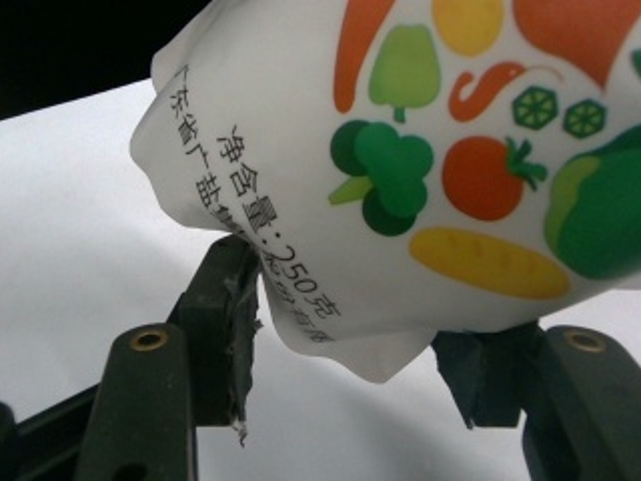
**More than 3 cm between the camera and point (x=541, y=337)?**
yes

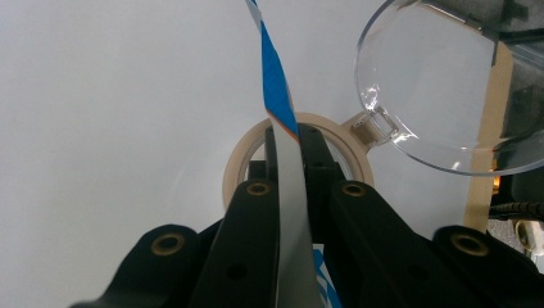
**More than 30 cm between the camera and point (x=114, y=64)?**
no

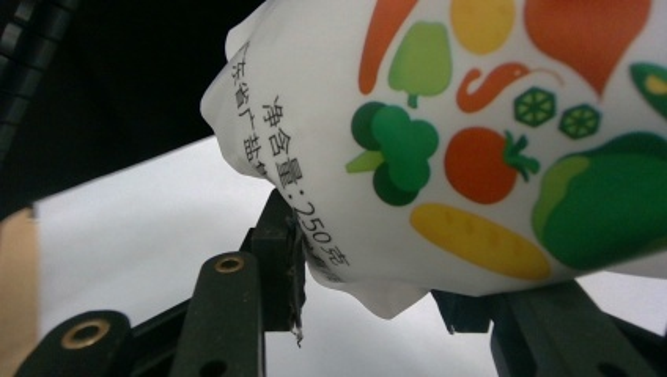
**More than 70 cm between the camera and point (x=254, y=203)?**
no

